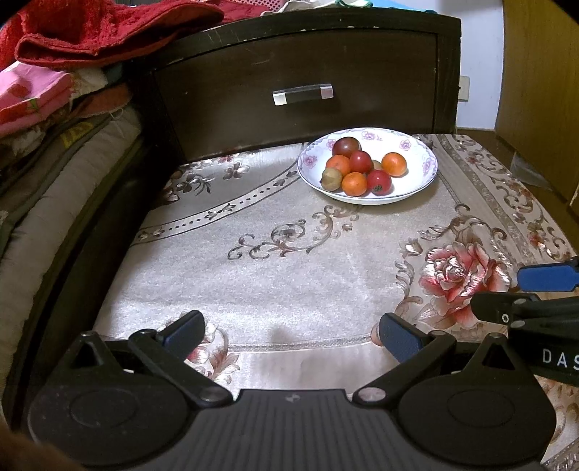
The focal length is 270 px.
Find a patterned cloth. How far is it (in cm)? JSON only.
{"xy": [292, 275], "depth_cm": 25.8}
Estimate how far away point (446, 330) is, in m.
0.189
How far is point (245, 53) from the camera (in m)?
0.311
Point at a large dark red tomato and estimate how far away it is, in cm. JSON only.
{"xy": [344, 146], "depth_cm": 33.1}
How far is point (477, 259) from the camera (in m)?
0.225
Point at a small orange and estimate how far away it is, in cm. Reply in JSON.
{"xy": [354, 185], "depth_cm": 29.4}
